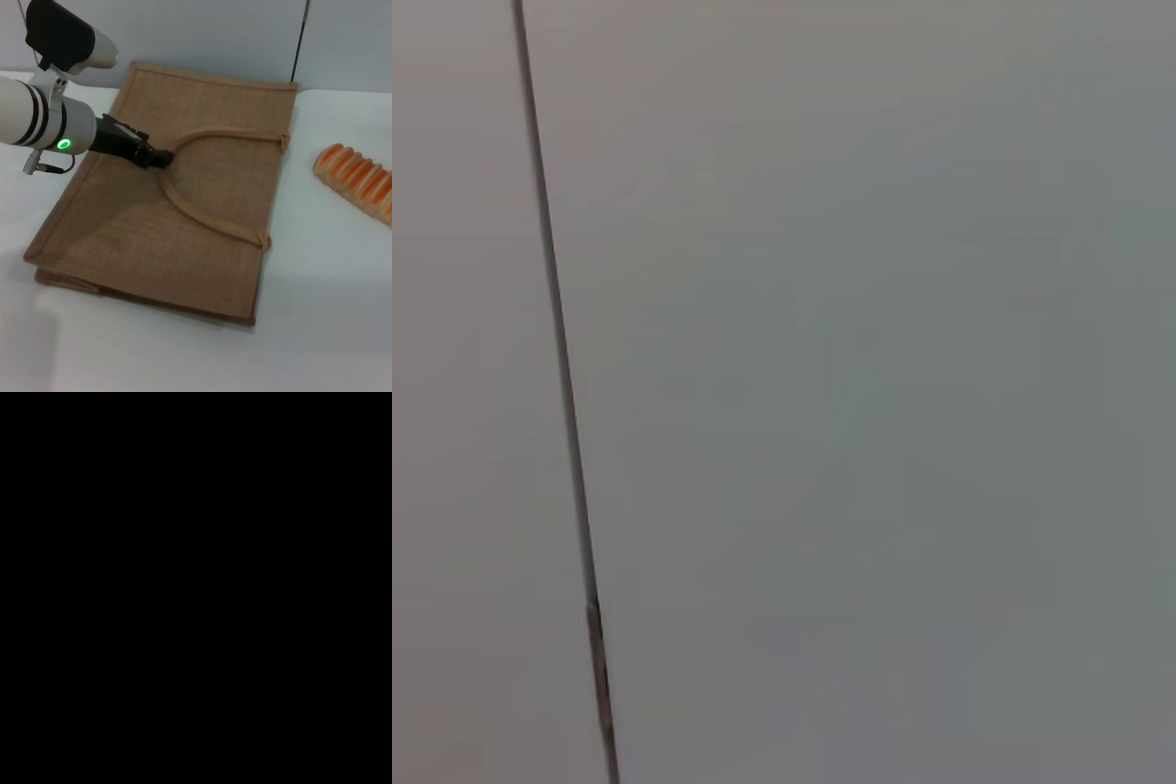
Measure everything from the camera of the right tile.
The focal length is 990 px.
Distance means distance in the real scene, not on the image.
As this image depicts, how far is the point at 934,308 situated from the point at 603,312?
0.123 m

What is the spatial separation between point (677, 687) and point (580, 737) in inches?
1.71

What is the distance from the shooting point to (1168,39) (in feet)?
1.061

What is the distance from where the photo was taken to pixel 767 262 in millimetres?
356

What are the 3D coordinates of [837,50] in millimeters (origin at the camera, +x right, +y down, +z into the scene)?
(19, -120, 349)

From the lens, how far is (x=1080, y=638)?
336 millimetres

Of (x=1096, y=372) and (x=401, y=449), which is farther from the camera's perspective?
(x=401, y=449)

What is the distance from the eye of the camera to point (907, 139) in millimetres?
344

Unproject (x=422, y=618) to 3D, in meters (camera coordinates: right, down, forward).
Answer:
(-0.140, 0.088, 0.391)

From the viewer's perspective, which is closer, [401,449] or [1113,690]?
[1113,690]

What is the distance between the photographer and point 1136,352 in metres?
0.328

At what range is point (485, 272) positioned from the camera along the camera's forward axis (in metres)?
0.382

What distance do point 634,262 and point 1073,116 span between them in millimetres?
163

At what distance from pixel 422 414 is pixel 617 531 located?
9.1 centimetres

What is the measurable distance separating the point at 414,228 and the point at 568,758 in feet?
0.694

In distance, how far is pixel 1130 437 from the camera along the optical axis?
329 millimetres

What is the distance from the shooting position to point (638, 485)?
1.211 feet

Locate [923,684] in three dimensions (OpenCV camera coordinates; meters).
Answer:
(0.049, 0.103, 0.348)

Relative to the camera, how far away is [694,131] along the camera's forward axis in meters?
0.362

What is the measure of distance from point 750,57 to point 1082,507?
196 millimetres

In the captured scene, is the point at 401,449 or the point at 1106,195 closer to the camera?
the point at 1106,195
